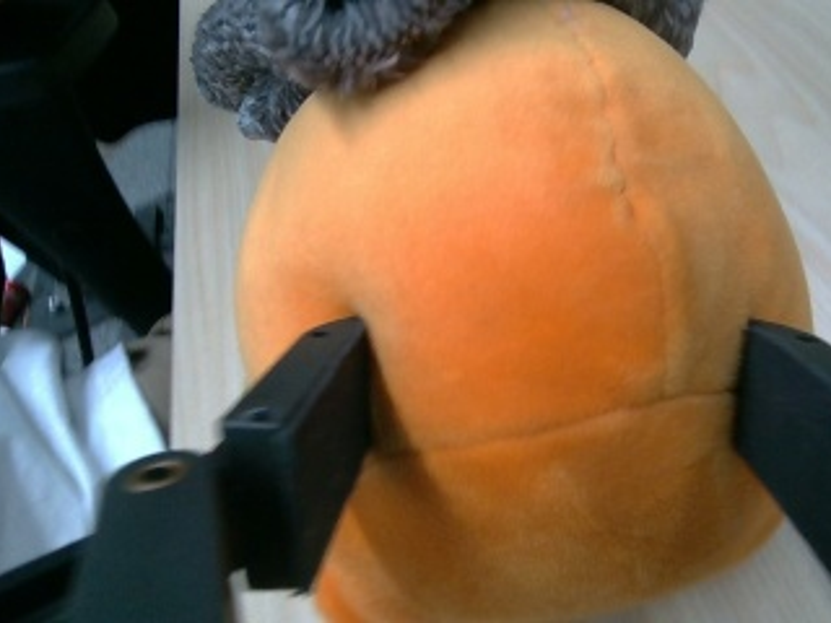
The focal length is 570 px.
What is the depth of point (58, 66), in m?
0.281
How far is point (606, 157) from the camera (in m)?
0.080
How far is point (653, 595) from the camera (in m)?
0.092
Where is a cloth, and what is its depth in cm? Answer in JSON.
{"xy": [45, 429], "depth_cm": 27.8}
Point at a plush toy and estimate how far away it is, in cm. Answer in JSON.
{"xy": [515, 203], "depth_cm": 7.8}
